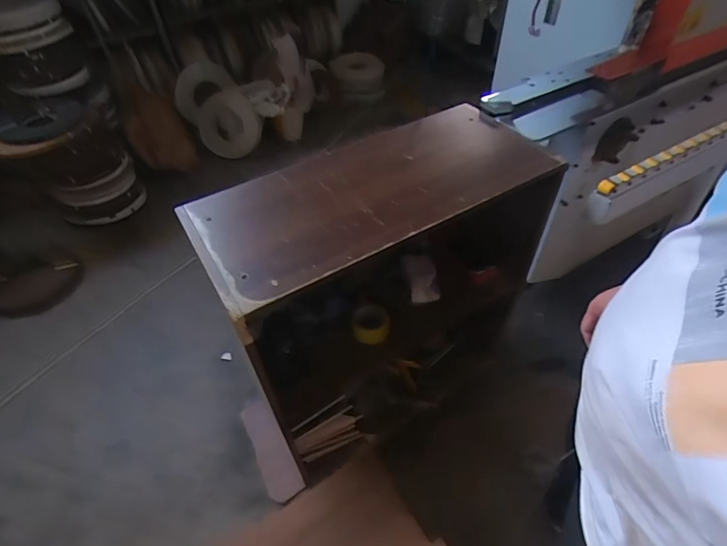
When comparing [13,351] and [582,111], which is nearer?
[582,111]

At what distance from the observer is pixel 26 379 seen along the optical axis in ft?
6.079

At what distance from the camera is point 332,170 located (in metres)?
1.023

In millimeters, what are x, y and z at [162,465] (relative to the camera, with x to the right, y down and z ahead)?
(-692, 662, 1475)

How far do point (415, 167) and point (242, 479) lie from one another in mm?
1092

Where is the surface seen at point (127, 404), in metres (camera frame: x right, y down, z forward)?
(-0.992, 0.552, 1.800)

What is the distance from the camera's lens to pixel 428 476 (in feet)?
4.561

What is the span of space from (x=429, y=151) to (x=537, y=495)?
1.107 meters

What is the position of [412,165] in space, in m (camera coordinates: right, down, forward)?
(0.120, -0.263, 1.046)

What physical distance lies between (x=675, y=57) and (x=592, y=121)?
361 millimetres

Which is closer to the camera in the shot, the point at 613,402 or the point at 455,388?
the point at 613,402

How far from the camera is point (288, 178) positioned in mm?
1005

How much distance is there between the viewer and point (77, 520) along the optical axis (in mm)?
1330

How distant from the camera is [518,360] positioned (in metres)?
1.594

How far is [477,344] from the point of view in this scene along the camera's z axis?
5.305ft

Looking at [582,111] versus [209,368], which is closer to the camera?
[582,111]

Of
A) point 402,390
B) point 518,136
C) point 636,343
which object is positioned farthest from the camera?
point 402,390

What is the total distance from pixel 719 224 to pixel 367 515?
77.4cm

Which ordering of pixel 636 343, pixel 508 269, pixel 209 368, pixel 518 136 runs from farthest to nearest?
pixel 209 368 > pixel 508 269 > pixel 518 136 > pixel 636 343

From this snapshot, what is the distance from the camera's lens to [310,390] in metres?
1.244

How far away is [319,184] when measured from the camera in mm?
989

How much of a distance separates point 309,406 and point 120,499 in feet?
2.384

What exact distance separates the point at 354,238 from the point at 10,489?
1517mm
